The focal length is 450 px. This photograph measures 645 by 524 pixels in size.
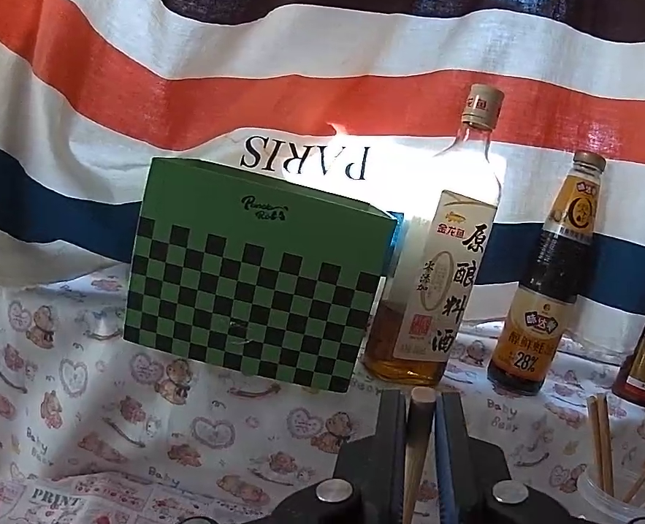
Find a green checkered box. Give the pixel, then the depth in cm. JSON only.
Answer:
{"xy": [256, 283], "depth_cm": 30.4}

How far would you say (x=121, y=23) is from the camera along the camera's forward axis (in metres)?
0.331

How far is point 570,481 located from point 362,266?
32.8 centimetres

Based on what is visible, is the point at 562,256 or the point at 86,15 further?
the point at 562,256

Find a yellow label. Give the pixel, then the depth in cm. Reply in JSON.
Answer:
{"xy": [533, 332], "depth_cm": 38.4}

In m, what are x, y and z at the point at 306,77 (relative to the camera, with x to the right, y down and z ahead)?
(-0.019, -0.158, 0.366)

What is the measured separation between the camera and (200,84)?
1.165ft

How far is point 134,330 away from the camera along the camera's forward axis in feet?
1.020

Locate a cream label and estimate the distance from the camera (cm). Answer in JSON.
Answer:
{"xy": [439, 269], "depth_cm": 34.4}

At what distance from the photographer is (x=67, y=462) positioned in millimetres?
336

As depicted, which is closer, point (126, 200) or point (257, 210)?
point (257, 210)

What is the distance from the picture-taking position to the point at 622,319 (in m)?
0.350

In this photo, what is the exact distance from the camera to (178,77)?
1.208 ft

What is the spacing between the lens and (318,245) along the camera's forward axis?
0.982 ft

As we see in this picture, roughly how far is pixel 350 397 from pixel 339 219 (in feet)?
0.470

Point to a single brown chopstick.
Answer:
(413, 481)

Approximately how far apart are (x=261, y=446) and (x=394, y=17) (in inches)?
15.27

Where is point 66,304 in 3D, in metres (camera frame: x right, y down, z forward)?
(-0.220, 0.031, 0.336)

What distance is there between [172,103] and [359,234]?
212mm

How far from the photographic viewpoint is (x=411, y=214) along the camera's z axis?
35.9cm

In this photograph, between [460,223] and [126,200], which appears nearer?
[460,223]
